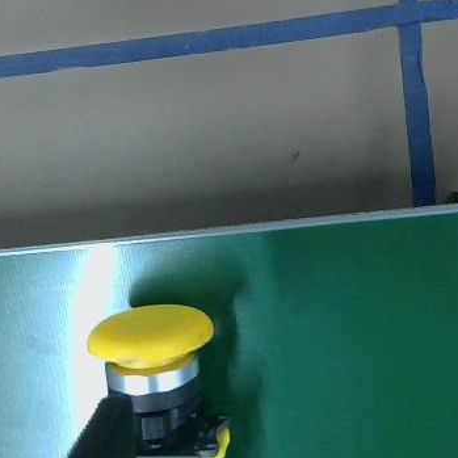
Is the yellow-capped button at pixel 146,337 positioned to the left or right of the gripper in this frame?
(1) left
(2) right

1

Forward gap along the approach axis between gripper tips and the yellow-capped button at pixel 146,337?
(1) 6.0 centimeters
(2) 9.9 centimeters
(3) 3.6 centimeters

3

